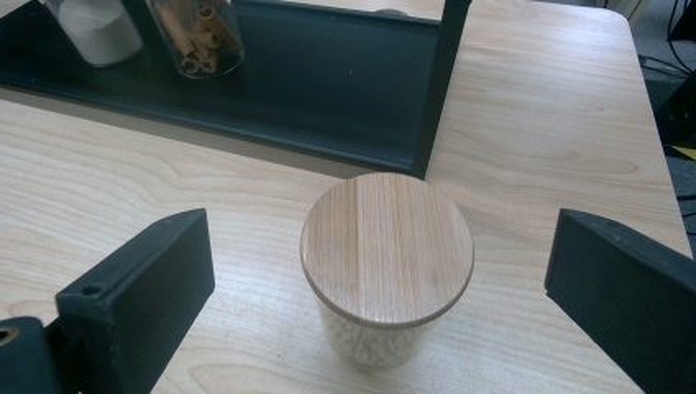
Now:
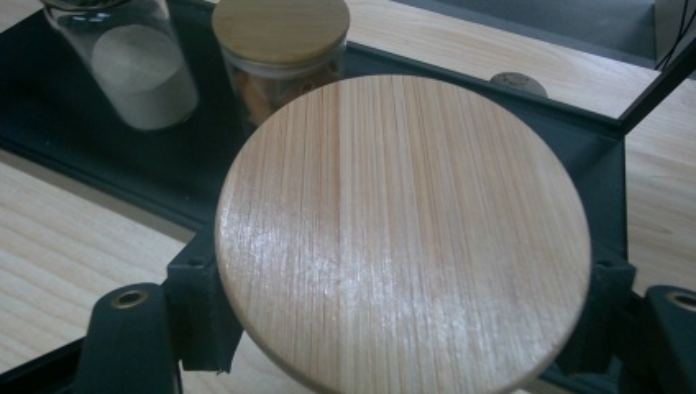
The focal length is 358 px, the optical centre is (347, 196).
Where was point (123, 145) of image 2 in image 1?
[87, 76]
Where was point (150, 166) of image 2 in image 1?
[105, 86]
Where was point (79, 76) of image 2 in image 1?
[54, 41]
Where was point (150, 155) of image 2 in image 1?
[106, 79]
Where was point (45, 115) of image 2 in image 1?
[29, 65]
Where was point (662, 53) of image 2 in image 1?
hidden
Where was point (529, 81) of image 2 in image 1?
[397, 13]
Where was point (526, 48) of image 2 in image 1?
out of view
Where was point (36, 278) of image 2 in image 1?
[28, 158]
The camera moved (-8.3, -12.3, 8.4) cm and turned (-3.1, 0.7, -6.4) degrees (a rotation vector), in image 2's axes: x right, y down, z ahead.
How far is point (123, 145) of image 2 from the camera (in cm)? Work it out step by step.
In image 1: (87, 76)
Lens distortion: small
Corrected for the turn = (87, 76) rotated by (3.1, -0.7, 6.4) degrees = (91, 23)
Disparity in y = 23 - 145 = -122 px
Pixels from centre = 23 - 196 = -173 px
Depth = (focal length × move down - pixels from centre × move ahead) / disparity = (358 × (-12.3) - (-173) × 8.4) / (-122) = (-4403.4 - (-1453.2)) / (-122) = -2950.2 / (-122) = 24.2 cm
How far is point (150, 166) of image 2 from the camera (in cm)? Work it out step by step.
In image 1: (105, 86)
Lens distortion: small
Corrected for the turn = (105, 86) rotated by (3.1, -0.7, 6.4) degrees = (109, 36)
Disparity in y = 36 - 166 = -130 px
Pixels from centre = 36 - 196 = -160 px
Depth = (focal length × move down - pixels from centre × move ahead) / disparity = (358 × (-12.3) - (-160) × 8.4) / (-130) = (-4403.4 - (-1344)) / (-130) = -3059.4 / (-130) = 23.5 cm
